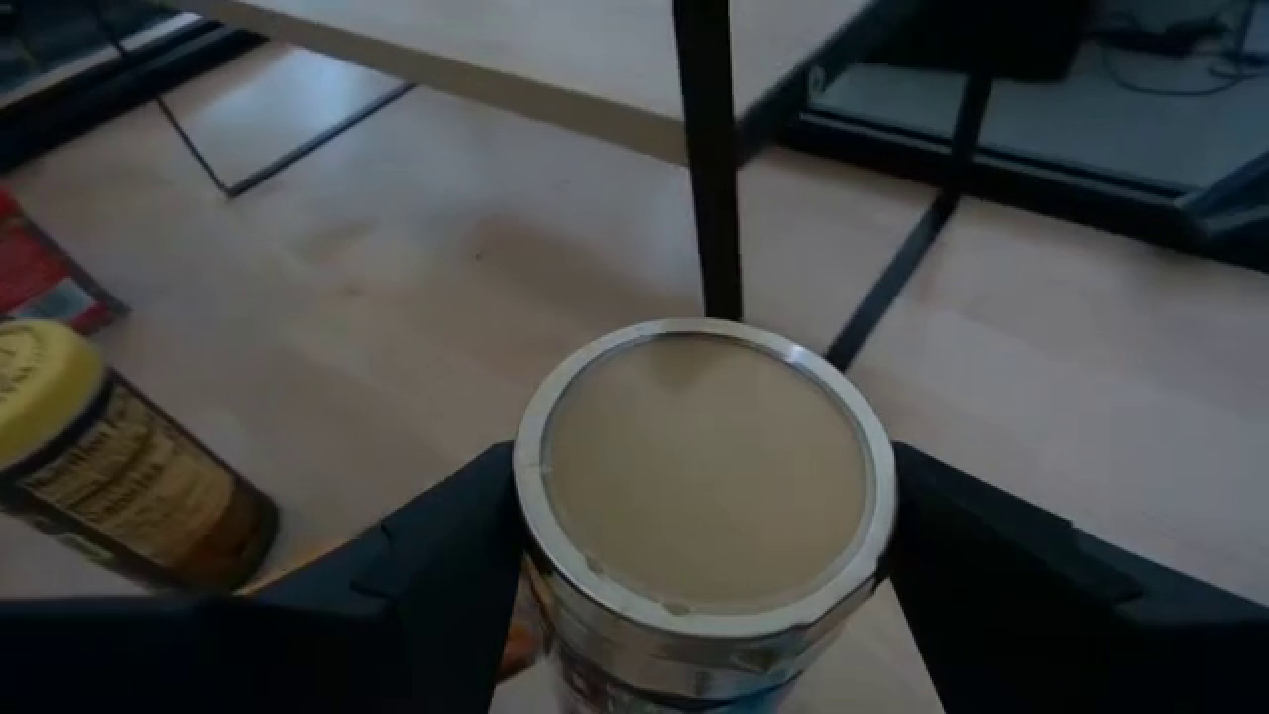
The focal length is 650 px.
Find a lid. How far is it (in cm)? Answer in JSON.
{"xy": [706, 459], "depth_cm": 9.5}
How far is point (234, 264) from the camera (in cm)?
38.6
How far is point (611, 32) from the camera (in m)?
0.17
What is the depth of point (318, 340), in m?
0.33
